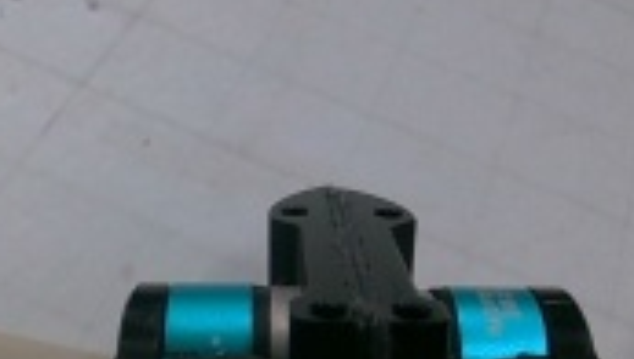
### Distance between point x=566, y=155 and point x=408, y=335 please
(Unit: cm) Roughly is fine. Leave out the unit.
9

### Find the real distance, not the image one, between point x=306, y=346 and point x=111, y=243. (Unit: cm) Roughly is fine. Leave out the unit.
6

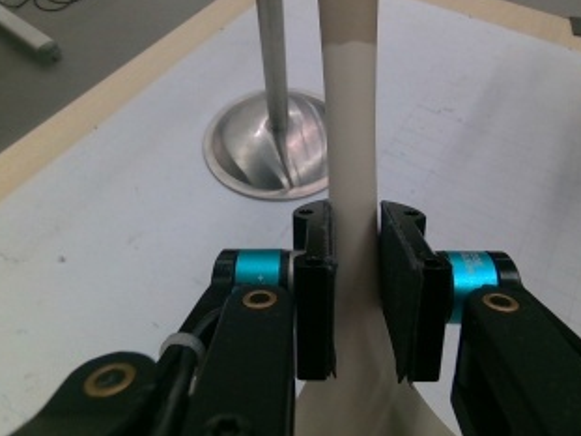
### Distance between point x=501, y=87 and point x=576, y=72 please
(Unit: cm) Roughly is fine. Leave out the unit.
10

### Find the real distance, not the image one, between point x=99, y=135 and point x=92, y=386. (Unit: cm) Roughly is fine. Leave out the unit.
40

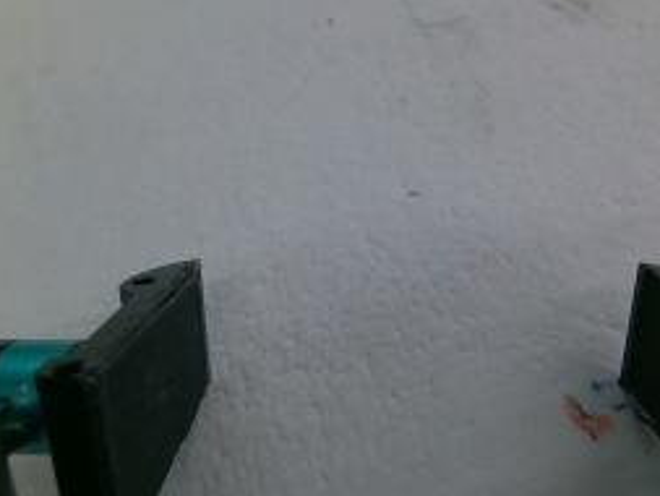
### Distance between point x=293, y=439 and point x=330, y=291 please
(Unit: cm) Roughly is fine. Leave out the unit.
3

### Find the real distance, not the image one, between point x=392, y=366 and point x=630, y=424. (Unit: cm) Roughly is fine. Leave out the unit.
4

